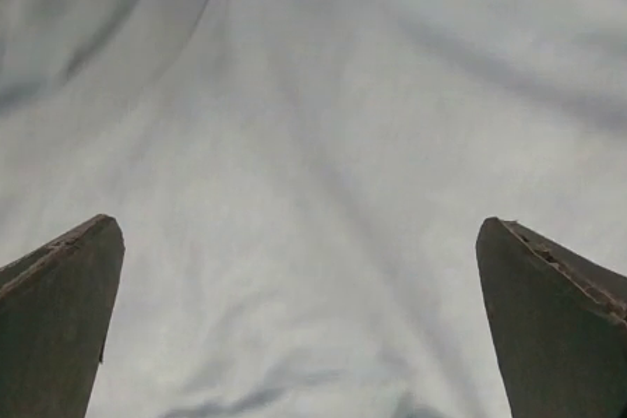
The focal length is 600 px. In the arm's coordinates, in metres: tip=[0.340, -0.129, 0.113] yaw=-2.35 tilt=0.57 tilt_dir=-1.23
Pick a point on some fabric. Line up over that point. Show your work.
Fabric: pixel (552, 24)
Going straight down, the gripper lands at: (242, 112)
Error right in the image ≈ 0.135 m
Error up in the image ≈ 0.030 m
Image right, in the arm's axes = (cos(yaw), sin(yaw)) = (cos(-2.35), sin(-2.35)) = (-0.703, -0.711)
Image up, in the arm's axes = (-sin(yaw), cos(yaw)) = (0.711, -0.703)
Move = error right · image right + error up · image up = 0.135 · (-0.703, -0.711) + 0.030 · (0.711, -0.703) = (-0.074, -0.117) m
New position = tip + move = (0.340, -0.129) + (-0.074, -0.117) = (0.266, -0.246) m
Distance to move = √((-0.074)² + (-0.117)²) = 0.138 m
Lined up already (within 0.02 m)? 0.138 ≥ 0.02, so no
